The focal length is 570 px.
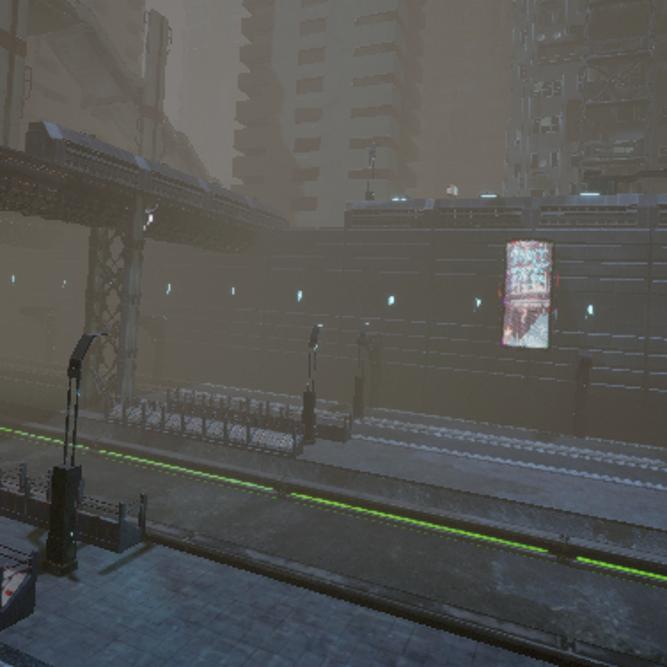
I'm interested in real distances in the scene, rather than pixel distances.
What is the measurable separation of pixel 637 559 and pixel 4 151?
2624 centimetres

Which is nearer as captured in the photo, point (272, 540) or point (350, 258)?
point (272, 540)

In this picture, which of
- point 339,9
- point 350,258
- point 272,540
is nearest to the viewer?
point 272,540

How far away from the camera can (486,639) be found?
46.4 ft

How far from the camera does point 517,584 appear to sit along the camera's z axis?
58.8 ft

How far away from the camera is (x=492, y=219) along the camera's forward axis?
119 ft

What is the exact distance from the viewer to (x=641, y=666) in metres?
13.2

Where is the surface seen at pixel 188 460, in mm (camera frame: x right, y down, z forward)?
(-6352, 5363, 24596)

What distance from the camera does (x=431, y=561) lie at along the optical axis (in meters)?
18.8

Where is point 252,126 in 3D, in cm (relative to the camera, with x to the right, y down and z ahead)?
(-870, -2210, 5789)

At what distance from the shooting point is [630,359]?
111 feet

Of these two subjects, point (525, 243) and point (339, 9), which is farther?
point (339, 9)

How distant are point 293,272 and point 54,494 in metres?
28.9

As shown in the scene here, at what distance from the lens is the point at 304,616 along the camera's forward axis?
42.2ft

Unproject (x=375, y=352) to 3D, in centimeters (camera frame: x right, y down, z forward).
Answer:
(252, 101, 3757)

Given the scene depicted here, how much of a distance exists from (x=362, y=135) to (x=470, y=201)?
2019 centimetres

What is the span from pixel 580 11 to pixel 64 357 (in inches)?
2049

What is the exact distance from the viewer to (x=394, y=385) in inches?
1522

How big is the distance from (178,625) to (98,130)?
56.5 m

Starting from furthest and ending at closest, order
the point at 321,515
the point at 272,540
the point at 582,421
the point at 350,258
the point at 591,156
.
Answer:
the point at 591,156 > the point at 350,258 > the point at 582,421 > the point at 321,515 > the point at 272,540

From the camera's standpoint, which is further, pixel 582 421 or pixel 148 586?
pixel 582 421

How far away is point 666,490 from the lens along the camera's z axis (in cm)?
2515

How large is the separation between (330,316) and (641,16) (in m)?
33.4
